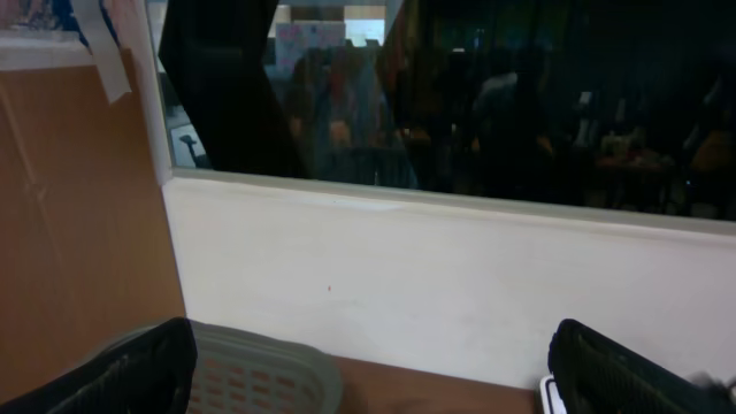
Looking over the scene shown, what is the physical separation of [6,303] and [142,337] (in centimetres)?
60.2

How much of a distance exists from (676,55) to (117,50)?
0.86 metres

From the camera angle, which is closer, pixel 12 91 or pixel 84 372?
pixel 84 372

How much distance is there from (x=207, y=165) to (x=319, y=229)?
0.892 ft

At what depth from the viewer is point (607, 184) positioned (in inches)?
24.31

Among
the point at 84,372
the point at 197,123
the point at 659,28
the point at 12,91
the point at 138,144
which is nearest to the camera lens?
the point at 84,372

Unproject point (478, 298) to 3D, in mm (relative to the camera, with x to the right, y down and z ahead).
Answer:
(200, 169, 691)

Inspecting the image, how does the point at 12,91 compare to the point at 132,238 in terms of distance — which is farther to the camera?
the point at 132,238

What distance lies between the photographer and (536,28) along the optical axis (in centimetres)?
56.1

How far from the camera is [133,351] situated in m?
0.07

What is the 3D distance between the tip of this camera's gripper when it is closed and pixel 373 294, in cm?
65.5

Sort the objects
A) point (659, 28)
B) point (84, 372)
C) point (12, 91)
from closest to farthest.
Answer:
point (84, 372) < point (12, 91) < point (659, 28)

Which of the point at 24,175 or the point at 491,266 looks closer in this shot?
the point at 24,175

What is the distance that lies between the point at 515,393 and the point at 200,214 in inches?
28.40

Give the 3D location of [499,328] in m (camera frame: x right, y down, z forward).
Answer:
(0.244, 0.229, 0.705)

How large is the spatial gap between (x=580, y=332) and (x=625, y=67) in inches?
24.68

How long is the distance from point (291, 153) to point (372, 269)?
0.887 feet

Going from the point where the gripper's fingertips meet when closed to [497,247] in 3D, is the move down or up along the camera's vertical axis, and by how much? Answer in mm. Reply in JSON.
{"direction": "down", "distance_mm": 37}

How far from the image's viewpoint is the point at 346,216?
688 millimetres

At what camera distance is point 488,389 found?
738mm

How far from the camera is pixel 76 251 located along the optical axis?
1.887ft

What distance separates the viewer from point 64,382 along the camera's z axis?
0.06 metres

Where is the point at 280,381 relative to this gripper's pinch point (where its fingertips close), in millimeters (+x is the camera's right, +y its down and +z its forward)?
(-111, 180, 361)

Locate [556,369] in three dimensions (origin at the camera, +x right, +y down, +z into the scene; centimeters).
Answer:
(4.6, 4.1, 9.3)

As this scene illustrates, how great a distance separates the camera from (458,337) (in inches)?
28.75

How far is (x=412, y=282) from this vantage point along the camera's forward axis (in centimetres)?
70.9

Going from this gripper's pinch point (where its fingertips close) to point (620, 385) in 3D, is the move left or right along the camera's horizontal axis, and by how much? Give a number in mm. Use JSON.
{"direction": "right", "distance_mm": 47}
